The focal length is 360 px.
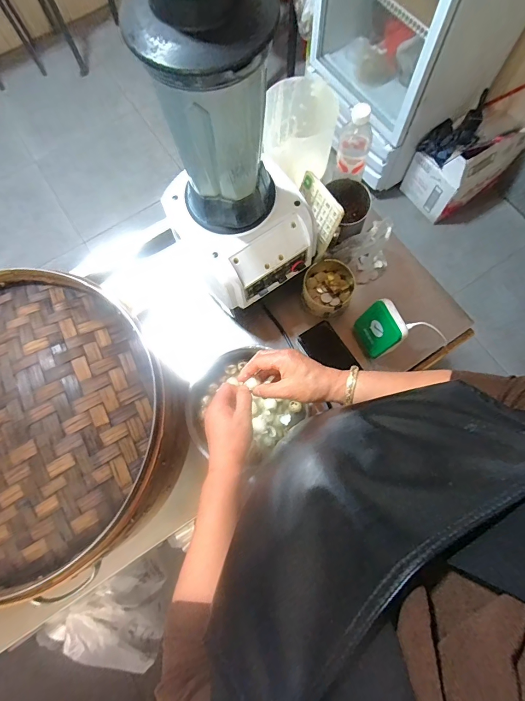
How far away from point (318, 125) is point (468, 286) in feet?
4.312

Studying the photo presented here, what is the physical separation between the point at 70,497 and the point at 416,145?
6.395 feet

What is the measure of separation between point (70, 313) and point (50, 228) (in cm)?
159.8

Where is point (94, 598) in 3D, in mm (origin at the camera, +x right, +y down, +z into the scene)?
(-352, 520, 763)

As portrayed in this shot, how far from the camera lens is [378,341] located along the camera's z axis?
70.8cm

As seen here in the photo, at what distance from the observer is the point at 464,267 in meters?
1.743

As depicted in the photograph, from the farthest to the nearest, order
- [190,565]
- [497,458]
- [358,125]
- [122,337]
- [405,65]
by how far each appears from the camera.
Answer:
[405,65] → [358,125] → [122,337] → [190,565] → [497,458]

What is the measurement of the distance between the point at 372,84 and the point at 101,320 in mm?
1762

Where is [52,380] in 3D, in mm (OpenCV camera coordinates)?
(-321, 46, 556)

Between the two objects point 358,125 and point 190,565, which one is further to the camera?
point 358,125

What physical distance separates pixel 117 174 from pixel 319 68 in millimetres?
1149

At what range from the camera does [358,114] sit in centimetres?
67.1

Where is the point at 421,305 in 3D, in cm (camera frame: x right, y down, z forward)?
(36.0, -10.2, 82.6)

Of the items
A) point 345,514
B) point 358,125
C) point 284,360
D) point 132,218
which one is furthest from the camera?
point 132,218

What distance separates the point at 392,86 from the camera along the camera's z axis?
5.316 feet

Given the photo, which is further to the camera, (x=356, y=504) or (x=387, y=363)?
(x=387, y=363)

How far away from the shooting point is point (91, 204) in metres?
1.898

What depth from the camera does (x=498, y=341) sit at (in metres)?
1.665

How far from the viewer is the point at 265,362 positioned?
0.519 metres

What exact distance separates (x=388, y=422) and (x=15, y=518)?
0.534 meters

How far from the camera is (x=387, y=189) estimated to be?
1887 mm

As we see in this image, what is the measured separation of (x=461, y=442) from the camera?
270mm
